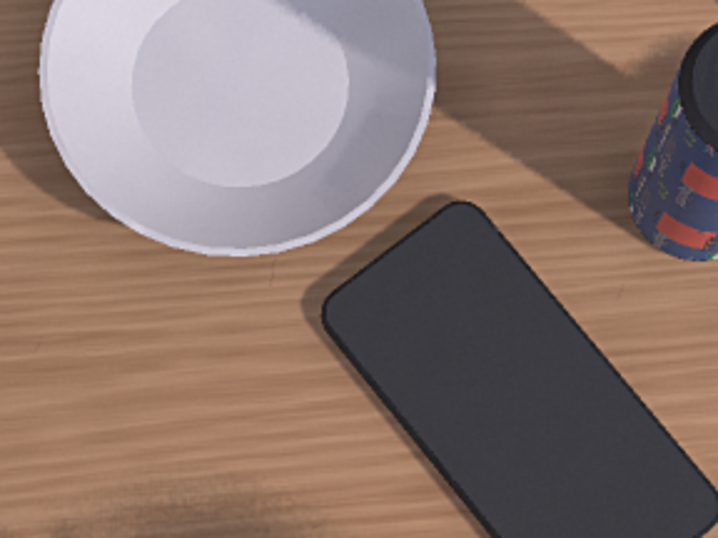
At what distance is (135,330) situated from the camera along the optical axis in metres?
0.824

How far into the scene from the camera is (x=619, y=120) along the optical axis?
33.39 inches

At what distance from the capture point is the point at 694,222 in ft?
2.569

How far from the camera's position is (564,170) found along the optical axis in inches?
33.17

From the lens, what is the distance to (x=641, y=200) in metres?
0.809

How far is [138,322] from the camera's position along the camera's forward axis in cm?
82.5

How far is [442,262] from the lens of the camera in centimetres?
82.4

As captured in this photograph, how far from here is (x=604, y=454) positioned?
806 mm

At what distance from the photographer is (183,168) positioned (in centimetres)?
83.6
